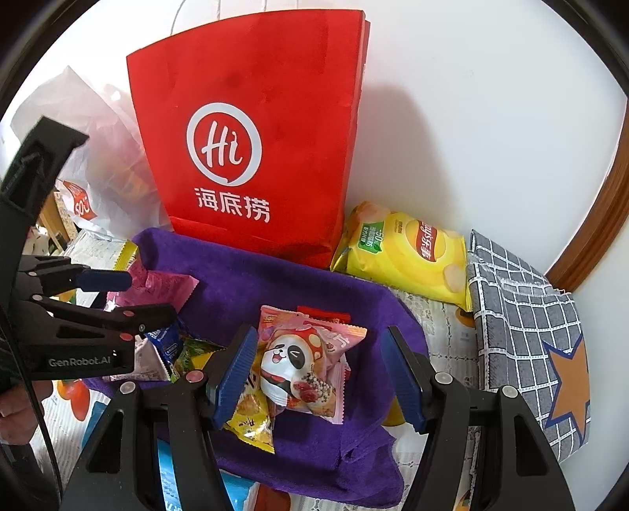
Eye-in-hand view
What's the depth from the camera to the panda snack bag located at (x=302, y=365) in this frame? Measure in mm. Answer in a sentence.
The distance from the camera to the panda snack bag located at (x=302, y=365) is 140 millimeters.
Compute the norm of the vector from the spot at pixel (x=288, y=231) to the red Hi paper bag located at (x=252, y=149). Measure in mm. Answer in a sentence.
The distance from the spot at pixel (x=288, y=231) to the red Hi paper bag located at (x=252, y=149) is 88 millimeters.
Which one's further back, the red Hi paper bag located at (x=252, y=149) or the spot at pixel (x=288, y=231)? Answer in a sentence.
In this photo, of the red Hi paper bag located at (x=252, y=149) and the spot at pixel (x=288, y=231), the more distant one is the spot at pixel (x=288, y=231).
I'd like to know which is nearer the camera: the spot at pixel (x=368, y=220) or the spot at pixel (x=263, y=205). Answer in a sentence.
Depth-wise, of the spot at pixel (x=368, y=220) and the spot at pixel (x=263, y=205), the nearer is the spot at pixel (x=263, y=205).
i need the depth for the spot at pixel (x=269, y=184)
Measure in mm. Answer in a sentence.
Measured from the camera, the spot at pixel (x=269, y=184) is 201 millimeters away.
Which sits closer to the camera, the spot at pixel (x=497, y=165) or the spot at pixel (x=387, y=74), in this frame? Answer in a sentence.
Between the spot at pixel (x=387, y=74) and the spot at pixel (x=497, y=165), the nearer to the camera turns out to be the spot at pixel (x=387, y=74).
